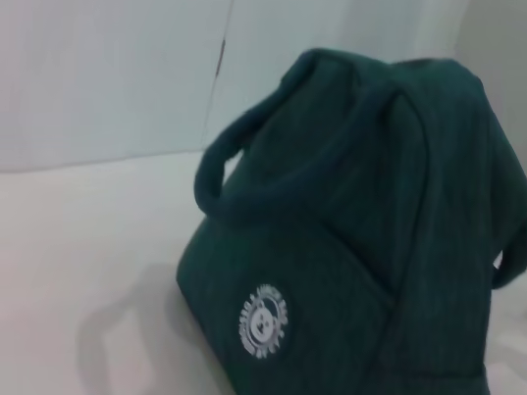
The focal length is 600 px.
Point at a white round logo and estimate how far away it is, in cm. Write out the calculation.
Position in the image: (263, 324)
Opposite edges: (253, 355), (272, 286)
Size in the image = sqrt((272 - 253)**2 + (355 - 286)**2) = 72 px
Actual size ~ 3.8 cm
Depth = focal length * actual size / size in the image = 600 * 3.8 / 72 = 31.7 cm
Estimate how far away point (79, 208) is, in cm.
50.1
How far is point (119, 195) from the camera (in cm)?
55.1
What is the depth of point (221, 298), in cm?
34.5
